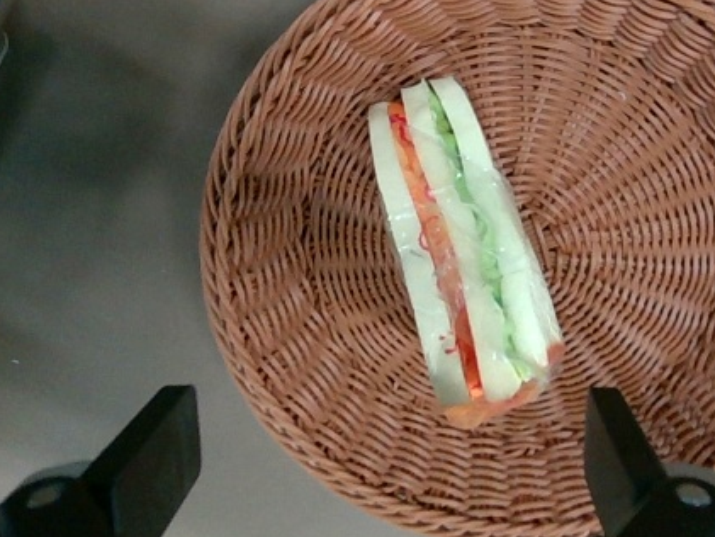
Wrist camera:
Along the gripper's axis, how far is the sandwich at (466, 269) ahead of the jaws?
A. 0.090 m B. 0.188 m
A. 0.090 m
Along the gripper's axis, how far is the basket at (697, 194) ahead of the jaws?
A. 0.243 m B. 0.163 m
B. 0.163 m
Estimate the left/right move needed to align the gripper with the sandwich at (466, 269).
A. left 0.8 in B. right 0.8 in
B. right 0.8 in
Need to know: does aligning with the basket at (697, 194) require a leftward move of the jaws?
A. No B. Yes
A. No
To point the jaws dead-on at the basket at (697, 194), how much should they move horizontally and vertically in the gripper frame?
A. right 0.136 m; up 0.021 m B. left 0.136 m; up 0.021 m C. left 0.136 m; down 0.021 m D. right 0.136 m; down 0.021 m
A. right 0.136 m; up 0.021 m
